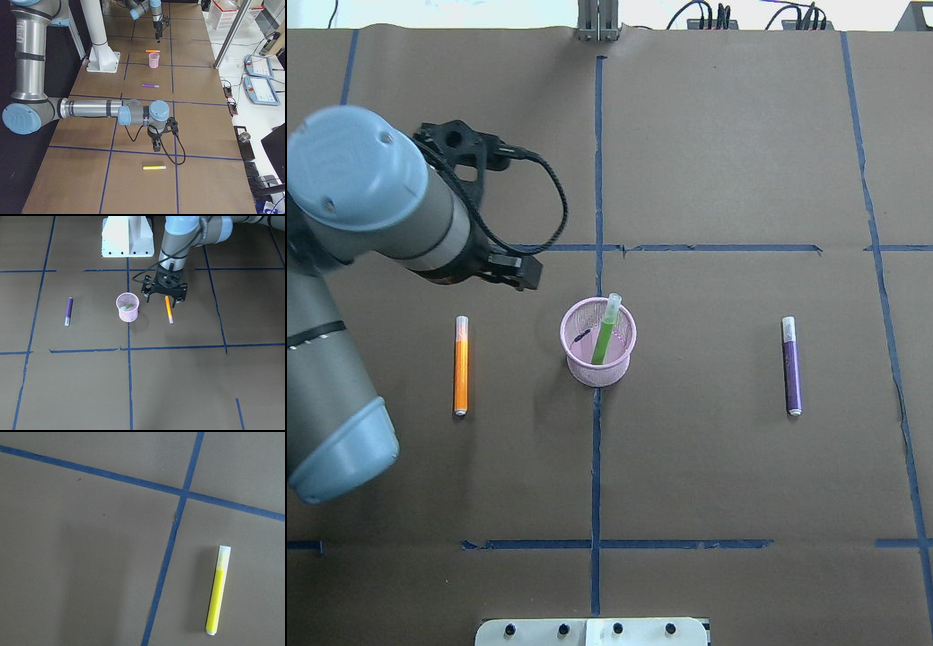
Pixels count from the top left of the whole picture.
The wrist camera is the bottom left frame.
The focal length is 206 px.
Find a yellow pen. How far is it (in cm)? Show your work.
Position in the image: (217, 596)
Opposite edges: (210, 634), (225, 546)
Size in the image = sqrt((225 - 210)**2 + (634 - 546)**2) = 89 px
Physical size ~ 13.3 cm
Distance = focal length * physical size / size in the image = 206 * 13.3 / 89 = 30.8 cm
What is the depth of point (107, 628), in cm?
31.9
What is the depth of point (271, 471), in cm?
30.5
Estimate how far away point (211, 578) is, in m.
0.312
